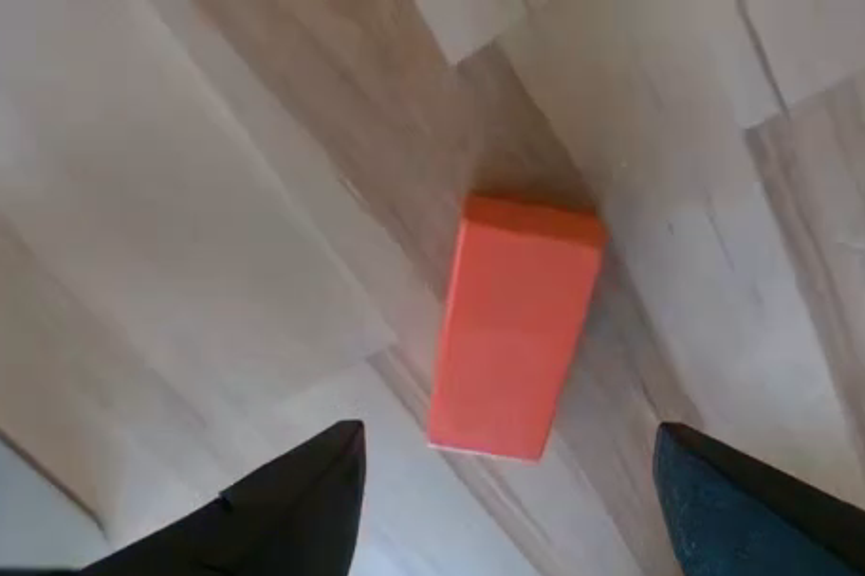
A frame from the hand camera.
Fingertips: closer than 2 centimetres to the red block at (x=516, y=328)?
nope
